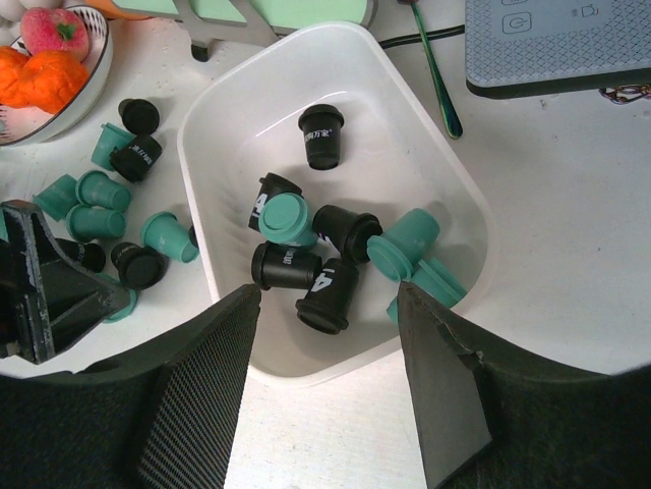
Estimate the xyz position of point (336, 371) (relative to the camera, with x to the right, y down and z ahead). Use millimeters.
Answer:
(4, 61, 198)

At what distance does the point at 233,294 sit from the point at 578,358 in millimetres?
200

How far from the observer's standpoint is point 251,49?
413 mm

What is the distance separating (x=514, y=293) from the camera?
245 millimetres

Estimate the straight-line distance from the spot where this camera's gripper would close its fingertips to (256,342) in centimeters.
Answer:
10.9

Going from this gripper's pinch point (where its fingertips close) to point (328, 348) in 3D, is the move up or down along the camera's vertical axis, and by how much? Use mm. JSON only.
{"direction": "down", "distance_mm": 50}

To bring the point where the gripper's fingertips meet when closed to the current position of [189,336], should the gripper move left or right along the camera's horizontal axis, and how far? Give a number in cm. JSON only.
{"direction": "left", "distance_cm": 2.7}

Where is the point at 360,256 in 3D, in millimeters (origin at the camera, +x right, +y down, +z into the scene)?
(21, 6, 264)

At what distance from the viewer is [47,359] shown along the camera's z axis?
0.247 m

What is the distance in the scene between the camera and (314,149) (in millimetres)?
301

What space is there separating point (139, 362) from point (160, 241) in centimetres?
26.2

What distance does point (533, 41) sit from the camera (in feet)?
0.821

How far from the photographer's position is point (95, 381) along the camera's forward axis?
0.059m

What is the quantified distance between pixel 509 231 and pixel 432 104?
0.396ft

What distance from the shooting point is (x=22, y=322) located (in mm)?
239

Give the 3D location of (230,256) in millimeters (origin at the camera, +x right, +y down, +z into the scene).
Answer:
(-69, 6, 280)

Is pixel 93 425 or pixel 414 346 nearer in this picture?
pixel 93 425

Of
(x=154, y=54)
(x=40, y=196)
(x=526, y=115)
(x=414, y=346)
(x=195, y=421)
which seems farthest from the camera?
(x=154, y=54)

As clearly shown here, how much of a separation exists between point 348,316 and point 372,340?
2.4 cm

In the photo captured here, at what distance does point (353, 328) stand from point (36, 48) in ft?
1.617

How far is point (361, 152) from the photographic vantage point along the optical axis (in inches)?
12.42

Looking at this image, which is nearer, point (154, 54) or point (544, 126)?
point (544, 126)

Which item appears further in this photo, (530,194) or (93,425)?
(530,194)

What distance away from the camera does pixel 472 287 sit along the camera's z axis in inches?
7.59

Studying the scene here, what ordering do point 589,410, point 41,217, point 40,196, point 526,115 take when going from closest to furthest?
point 589,410 → point 41,217 → point 526,115 → point 40,196

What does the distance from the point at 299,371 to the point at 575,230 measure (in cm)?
19.2

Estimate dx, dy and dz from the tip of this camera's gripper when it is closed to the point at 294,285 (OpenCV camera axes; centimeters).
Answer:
(-1.7, 0.8, 12.1)
